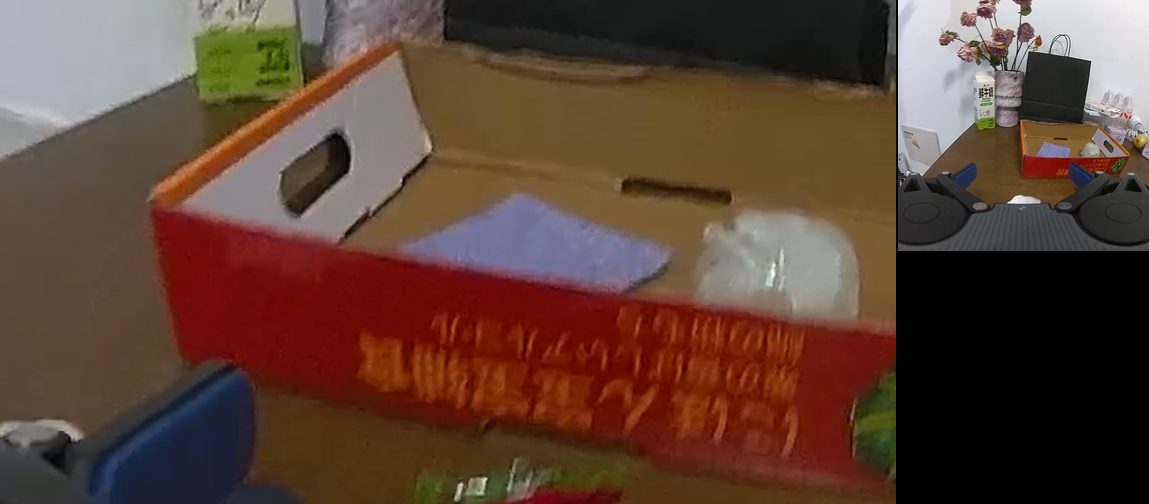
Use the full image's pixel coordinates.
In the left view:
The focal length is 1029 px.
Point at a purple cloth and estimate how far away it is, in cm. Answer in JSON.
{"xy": [539, 239], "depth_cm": 47.9}
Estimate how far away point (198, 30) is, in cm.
64.1
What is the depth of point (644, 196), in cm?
54.3
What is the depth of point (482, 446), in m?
0.35
